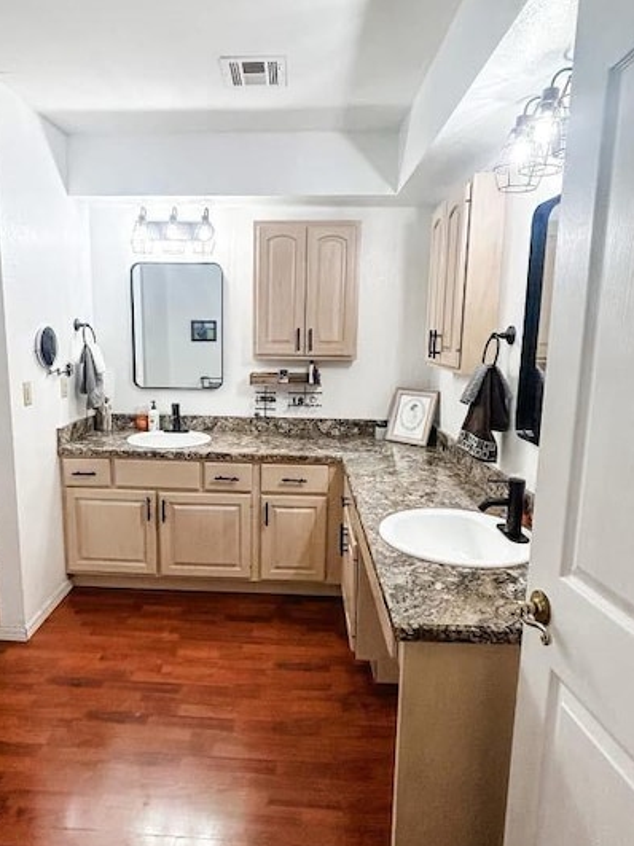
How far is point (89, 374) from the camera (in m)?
2.941
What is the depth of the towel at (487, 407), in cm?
191.3
